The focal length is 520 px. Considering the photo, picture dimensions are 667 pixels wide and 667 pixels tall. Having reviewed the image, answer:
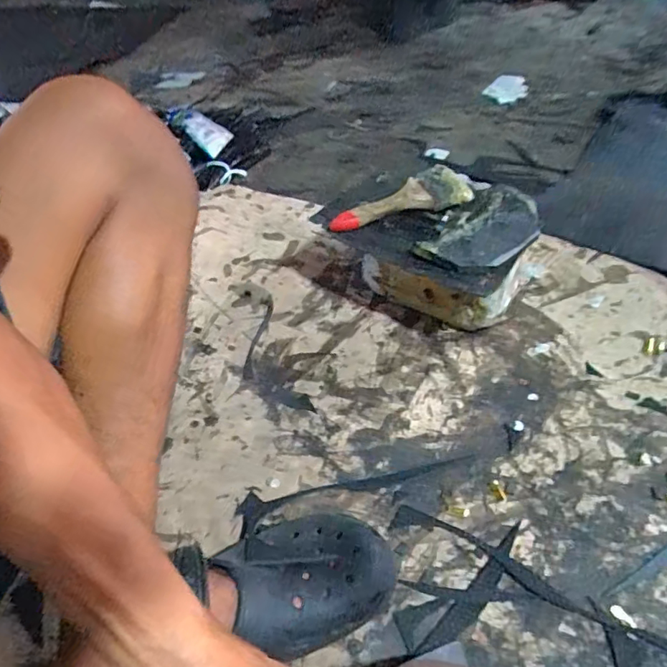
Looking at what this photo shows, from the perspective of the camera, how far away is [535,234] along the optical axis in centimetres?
56.4

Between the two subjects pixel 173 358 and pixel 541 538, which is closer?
pixel 173 358

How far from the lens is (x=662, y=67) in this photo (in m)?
1.016

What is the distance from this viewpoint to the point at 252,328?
2.211ft

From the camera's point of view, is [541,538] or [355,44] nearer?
[541,538]

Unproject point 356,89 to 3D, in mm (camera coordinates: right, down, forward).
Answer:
(46, -502, 1068)

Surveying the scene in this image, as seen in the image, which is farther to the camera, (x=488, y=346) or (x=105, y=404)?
(x=488, y=346)

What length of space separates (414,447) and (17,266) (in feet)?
1.283

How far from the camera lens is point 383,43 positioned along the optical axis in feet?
3.917

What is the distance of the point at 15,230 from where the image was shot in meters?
0.343

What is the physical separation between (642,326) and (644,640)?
35.1 cm

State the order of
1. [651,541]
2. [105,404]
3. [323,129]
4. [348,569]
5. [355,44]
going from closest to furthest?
[105,404] < [348,569] < [651,541] < [323,129] < [355,44]

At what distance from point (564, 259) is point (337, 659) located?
0.551 metres

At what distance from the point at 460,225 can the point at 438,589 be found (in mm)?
364

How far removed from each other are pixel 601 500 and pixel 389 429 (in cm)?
21.0

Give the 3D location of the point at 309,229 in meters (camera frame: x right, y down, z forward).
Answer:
(-0.037, -0.159, 0.796)

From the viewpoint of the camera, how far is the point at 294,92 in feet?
3.870

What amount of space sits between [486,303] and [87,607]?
475 mm

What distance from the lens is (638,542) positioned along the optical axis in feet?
1.511

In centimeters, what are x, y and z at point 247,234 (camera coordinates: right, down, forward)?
(-13.0, -14.9, 78.7)

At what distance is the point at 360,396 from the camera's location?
1.912ft

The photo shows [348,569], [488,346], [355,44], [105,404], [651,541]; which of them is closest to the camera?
[105,404]

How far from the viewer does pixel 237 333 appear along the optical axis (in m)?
0.671
